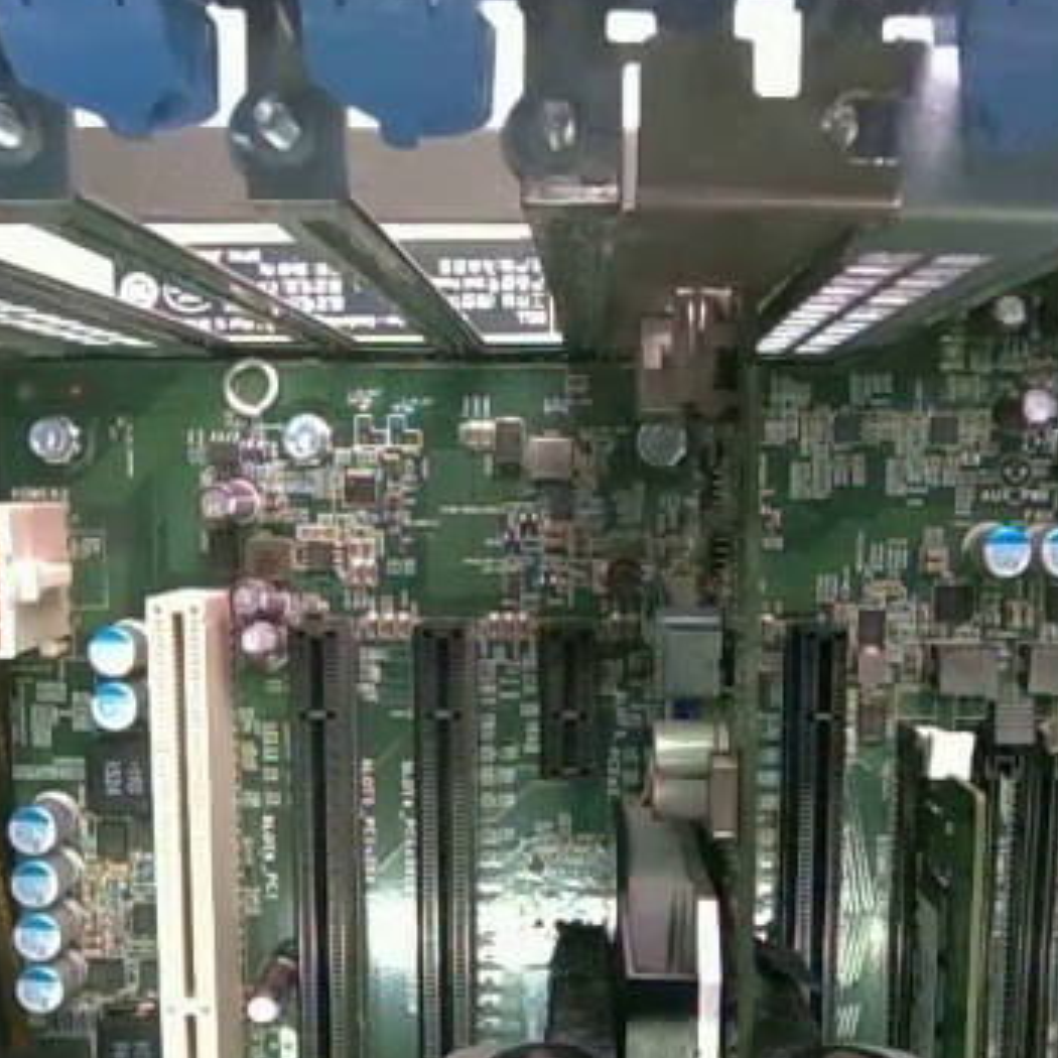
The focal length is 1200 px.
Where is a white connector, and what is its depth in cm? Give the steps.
Position in the image: (188, 624)
Edge pixels: (157, 854), (238, 851)
Span in pixels = sqrt((238 - 157)^2 + (854 - 851)^2) = 81 px
Actual span: about 1.3 cm
Distance from the camera = focal length * actual span / span in pixels = 1200 * 1.3 / 81 = 19.3 cm
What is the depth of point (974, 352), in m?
0.195
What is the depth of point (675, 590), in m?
0.197
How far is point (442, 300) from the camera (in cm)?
15.0
